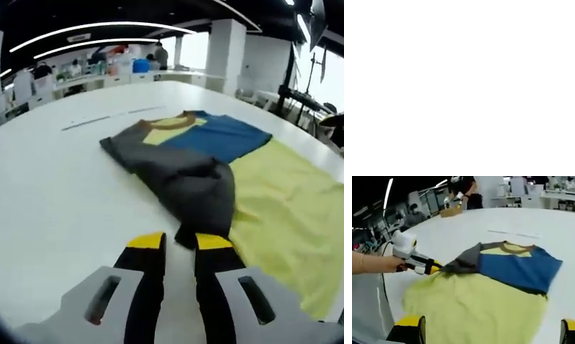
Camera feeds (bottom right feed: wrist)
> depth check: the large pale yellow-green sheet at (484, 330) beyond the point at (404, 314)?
No
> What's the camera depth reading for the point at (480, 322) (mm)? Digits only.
215
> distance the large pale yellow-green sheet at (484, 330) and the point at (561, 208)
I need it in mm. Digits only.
4852
